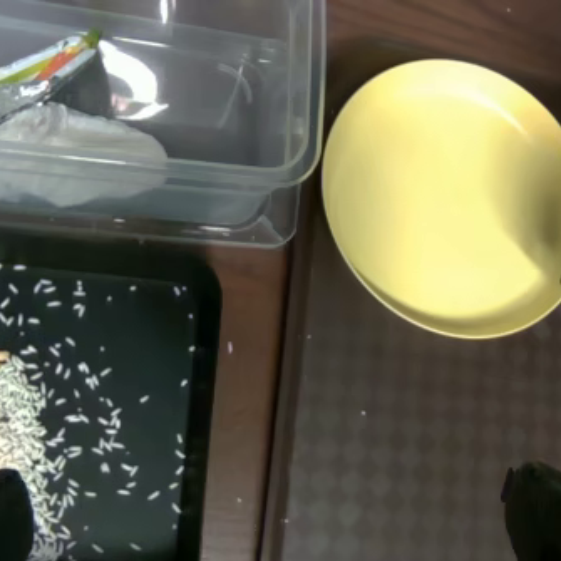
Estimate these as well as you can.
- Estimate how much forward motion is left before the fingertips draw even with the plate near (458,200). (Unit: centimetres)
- Approximately 28.6cm
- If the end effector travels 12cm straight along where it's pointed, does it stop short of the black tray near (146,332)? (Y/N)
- Y
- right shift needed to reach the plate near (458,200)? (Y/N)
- Y
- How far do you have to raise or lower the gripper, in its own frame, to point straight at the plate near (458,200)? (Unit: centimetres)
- 2.6cm down
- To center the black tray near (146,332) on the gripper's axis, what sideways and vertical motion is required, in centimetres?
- 6.7cm left, 8.1cm down
